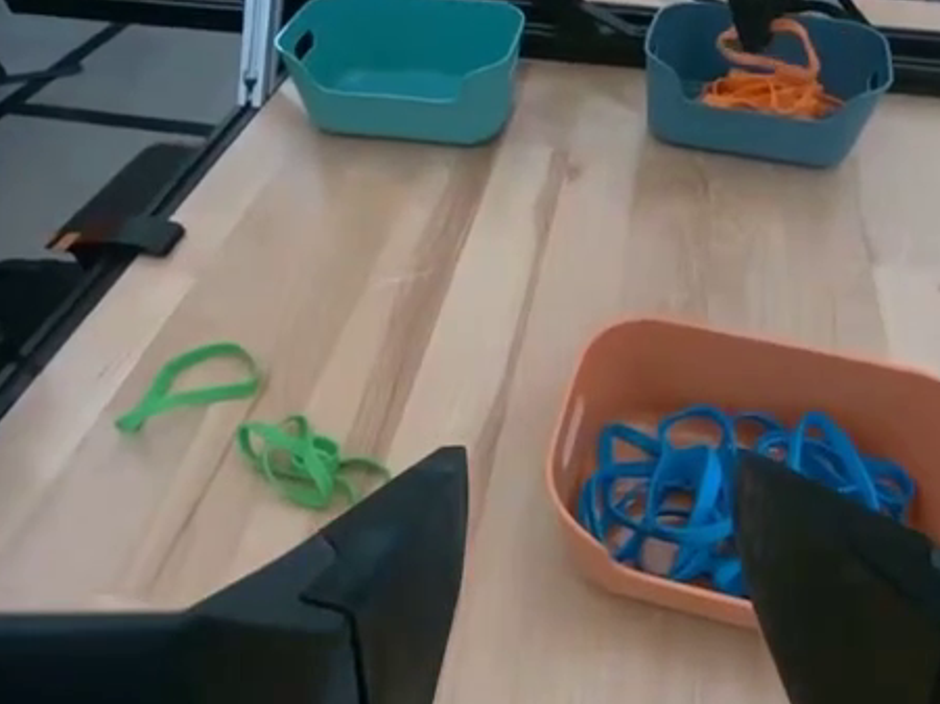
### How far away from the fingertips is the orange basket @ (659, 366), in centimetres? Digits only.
18.5

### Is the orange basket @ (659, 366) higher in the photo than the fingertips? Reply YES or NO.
YES

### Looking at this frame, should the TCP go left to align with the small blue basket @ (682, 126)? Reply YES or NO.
NO

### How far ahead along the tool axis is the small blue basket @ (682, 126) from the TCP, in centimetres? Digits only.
38.1

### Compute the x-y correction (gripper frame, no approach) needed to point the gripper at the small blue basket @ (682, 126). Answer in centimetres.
right: 8.1 / up: 4.3

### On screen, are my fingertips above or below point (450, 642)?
above

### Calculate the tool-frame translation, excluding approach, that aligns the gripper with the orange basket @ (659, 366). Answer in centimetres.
right: 3.8 / down: 4.9

